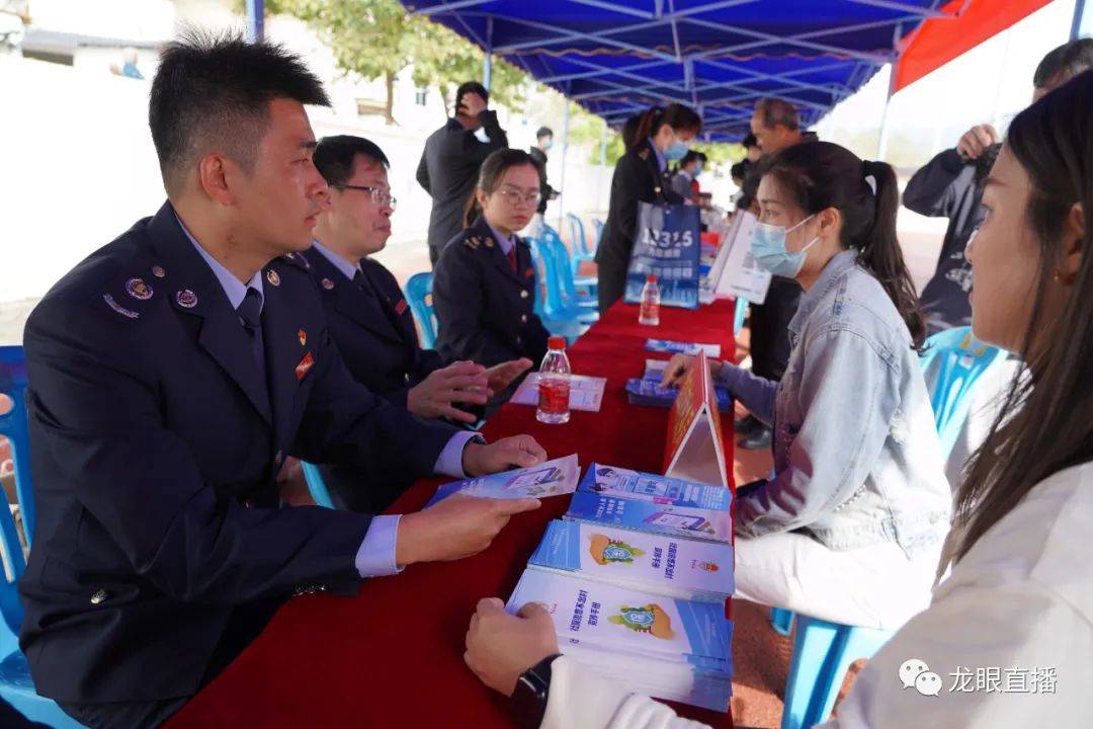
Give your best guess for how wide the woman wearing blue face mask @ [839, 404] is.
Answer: Around 41.6 cm.
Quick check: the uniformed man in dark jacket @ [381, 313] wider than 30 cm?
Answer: Yep.
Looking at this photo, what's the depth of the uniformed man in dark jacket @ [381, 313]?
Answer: Around 173.9 cm.
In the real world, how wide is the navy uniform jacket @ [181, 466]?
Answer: Around 55.6 cm.
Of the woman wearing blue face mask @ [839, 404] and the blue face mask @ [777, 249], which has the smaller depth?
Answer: The woman wearing blue face mask.
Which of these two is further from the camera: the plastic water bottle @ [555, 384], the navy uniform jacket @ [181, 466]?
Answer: The plastic water bottle.
